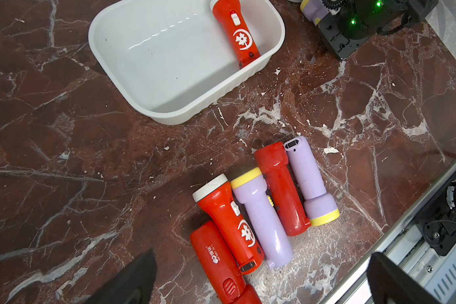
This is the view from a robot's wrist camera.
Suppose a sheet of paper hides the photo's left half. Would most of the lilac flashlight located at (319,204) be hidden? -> no
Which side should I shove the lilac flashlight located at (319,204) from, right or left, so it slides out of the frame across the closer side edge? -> left
